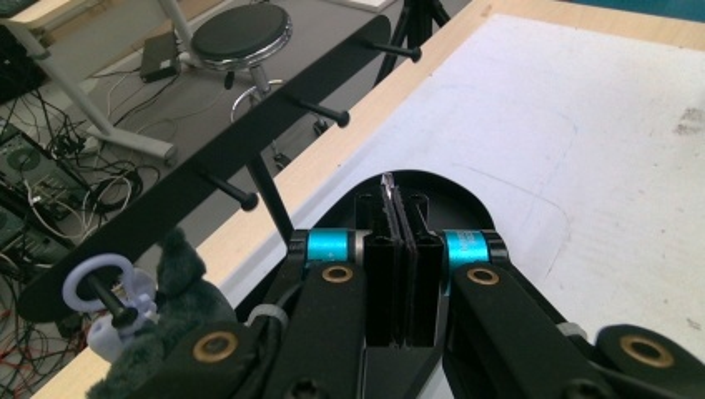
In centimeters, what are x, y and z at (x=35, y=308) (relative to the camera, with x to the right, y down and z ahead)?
(-12.8, 4.4, 14.5)

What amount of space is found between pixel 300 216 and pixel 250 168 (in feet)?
0.58

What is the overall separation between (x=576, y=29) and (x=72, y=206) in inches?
63.11

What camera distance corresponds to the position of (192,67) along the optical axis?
6.267 feet

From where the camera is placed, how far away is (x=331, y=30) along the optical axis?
1.91m

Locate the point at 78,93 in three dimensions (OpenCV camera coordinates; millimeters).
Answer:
(-1053, -406, 1376)

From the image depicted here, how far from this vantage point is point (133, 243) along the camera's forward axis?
166 mm

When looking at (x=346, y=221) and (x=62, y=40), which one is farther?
(x=62, y=40)

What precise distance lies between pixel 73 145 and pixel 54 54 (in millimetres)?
431

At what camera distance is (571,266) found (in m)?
0.31

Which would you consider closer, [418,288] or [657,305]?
[418,288]

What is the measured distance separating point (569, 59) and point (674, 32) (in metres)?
0.15

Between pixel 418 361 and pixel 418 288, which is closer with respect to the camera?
pixel 418 288

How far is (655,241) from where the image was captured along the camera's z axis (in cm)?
31.3

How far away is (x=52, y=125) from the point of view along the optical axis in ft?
5.55

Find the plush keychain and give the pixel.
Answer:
[170,288]

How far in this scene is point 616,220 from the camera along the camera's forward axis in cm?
33.1

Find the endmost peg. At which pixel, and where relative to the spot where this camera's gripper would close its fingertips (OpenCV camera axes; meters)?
(107, 301), offset (-0.115, 0.037, 0.041)

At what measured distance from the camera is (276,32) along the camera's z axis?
41.77 inches
